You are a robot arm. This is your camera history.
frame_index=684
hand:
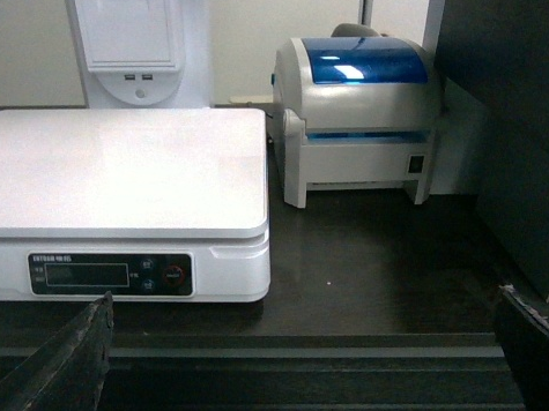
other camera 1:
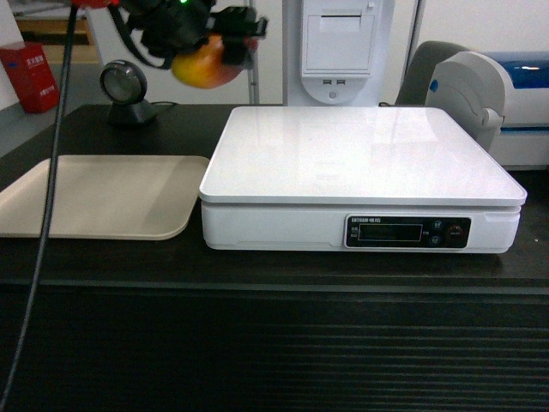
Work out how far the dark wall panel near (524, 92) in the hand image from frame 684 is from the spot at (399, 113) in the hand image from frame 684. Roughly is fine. 7 inches.
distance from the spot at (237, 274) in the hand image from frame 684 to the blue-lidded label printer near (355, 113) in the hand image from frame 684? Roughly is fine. 9 inches.
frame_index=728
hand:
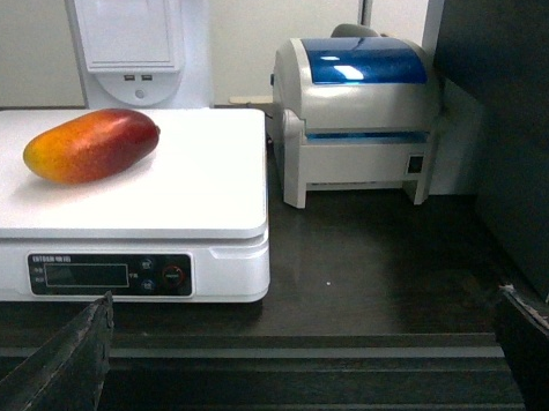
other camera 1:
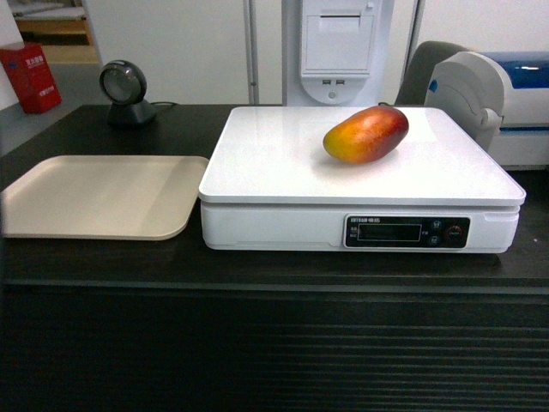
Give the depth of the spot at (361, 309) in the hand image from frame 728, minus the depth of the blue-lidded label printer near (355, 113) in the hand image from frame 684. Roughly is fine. -4 inches.
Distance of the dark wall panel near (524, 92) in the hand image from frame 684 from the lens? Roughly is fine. 13 inches.
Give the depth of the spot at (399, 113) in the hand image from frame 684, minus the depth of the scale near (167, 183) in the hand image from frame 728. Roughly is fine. 3 inches.
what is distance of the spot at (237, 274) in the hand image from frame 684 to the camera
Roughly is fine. 15 inches.
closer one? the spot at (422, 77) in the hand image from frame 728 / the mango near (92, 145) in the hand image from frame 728 The mango near (92, 145) in the hand image from frame 728.
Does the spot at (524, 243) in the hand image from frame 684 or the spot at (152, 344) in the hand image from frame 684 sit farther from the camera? The spot at (524, 243) in the hand image from frame 684.
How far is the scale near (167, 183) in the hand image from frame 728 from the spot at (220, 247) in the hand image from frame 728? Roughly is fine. 4 inches.
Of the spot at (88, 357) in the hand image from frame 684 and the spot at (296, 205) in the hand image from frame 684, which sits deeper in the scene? The spot at (296, 205) in the hand image from frame 684.
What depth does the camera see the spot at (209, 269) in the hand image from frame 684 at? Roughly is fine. 15 inches.
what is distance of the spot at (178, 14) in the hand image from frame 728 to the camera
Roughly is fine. 23 inches.
